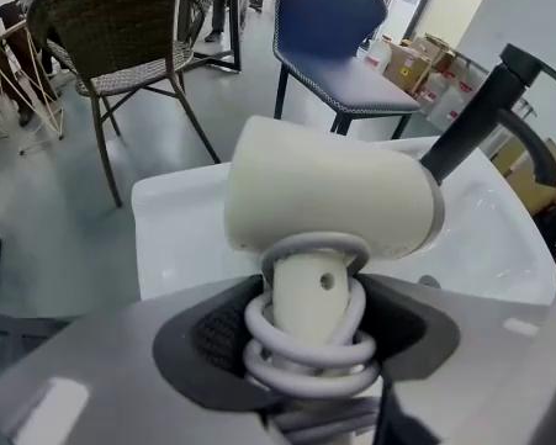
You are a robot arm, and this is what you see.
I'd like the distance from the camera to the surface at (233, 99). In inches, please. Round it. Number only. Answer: 39
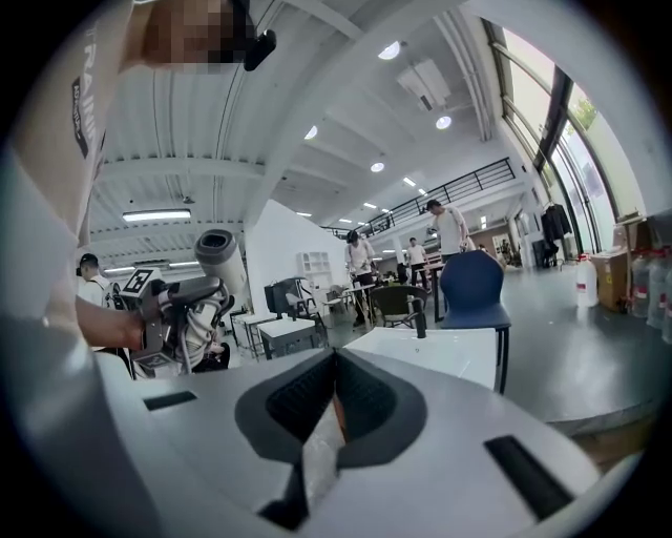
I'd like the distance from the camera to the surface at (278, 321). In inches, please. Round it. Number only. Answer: 71
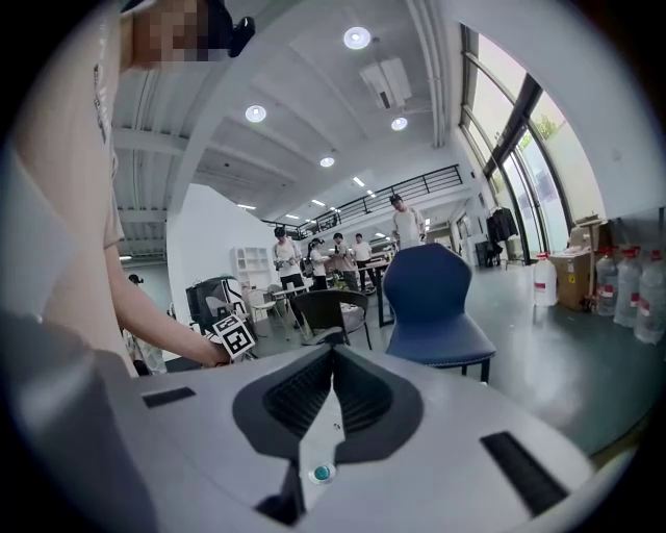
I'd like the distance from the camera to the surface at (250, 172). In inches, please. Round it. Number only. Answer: 231
